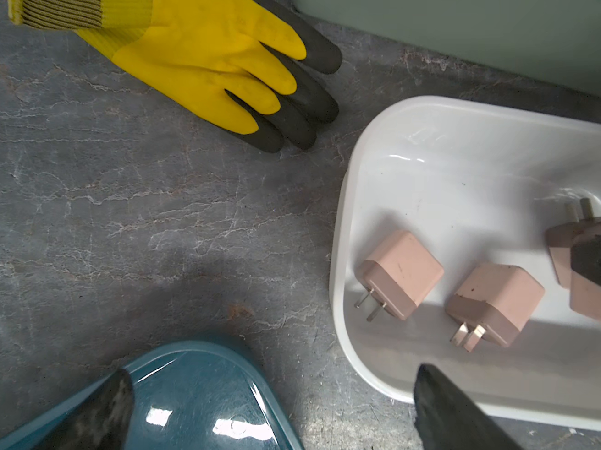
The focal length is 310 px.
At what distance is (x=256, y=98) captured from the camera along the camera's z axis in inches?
8.37

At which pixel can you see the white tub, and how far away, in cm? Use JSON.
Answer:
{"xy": [493, 119], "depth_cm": 19.2}

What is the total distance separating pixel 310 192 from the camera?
0.788ft

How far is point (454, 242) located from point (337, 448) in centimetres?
16.9

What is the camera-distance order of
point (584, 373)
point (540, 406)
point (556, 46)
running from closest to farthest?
point (540, 406)
point (556, 46)
point (584, 373)

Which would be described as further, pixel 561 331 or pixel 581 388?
pixel 561 331

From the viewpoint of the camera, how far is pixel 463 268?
25.1 centimetres

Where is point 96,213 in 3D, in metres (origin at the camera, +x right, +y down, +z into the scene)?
(-0.155, -0.008, 0.217)

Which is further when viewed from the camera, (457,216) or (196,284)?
(457,216)

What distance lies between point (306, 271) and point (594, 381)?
21.8 centimetres

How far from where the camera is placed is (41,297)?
0.679ft

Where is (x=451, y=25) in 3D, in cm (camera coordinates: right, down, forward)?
(9.7, -12.2, 21.2)

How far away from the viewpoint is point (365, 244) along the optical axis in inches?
9.53

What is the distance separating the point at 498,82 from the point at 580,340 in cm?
19.8

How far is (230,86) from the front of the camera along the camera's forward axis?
0.701ft

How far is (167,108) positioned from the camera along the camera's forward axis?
0.23m

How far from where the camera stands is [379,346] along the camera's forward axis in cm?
23.3

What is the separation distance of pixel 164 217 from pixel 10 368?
15.0 centimetres
